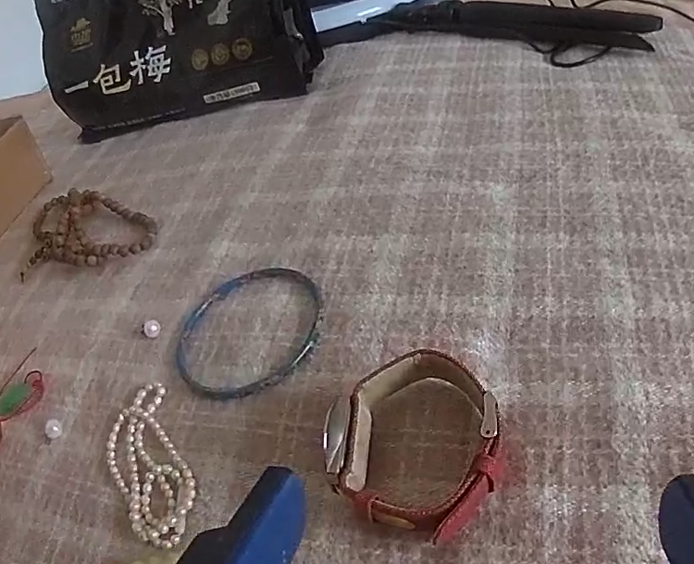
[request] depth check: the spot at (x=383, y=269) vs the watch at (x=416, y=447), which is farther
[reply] the spot at (x=383, y=269)
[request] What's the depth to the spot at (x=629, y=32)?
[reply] 36.3 centimetres
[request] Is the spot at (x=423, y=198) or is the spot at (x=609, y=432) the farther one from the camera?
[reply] the spot at (x=423, y=198)
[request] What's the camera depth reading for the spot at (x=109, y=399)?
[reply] 24.4 centimetres
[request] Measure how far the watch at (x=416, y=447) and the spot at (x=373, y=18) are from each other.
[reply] 41.1 centimetres
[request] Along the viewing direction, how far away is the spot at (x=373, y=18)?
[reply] 47.6 centimetres
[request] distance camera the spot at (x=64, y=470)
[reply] 22.2 centimetres
